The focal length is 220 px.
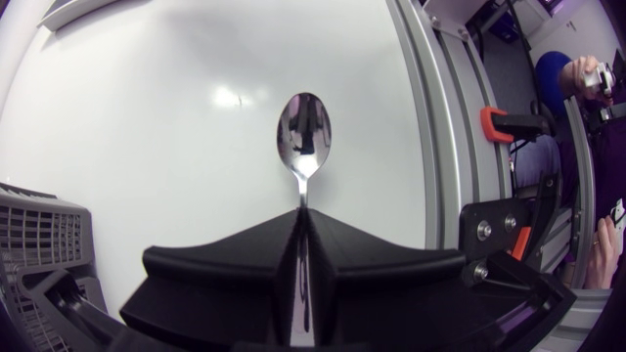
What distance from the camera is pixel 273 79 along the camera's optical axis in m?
0.165

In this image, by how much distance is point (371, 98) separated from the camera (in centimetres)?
17.1

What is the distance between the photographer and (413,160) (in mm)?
163

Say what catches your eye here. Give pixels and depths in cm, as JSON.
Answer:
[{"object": "metal spoon", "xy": [304, 132], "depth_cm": 11.4}, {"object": "metal frame rail", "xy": [441, 147], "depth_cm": 14.0}]

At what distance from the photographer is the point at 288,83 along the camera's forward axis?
0.165 meters

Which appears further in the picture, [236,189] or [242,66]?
[242,66]

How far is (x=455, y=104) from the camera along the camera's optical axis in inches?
5.40

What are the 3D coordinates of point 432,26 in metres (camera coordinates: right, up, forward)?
(0.120, 0.124, 0.154)

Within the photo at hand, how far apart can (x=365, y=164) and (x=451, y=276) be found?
0.124 meters

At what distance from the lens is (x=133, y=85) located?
5.94 inches

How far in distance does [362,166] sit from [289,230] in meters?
0.099

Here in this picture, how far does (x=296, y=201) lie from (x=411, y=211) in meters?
0.089

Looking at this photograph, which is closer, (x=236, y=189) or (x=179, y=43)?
(x=236, y=189)

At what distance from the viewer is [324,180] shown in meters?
0.152

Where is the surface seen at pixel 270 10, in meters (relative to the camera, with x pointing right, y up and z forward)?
(-0.033, 0.148, 0.183)

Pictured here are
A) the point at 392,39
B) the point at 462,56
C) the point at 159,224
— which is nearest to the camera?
the point at 159,224

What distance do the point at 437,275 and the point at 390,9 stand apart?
10.55 inches

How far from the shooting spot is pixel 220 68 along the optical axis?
0.162m
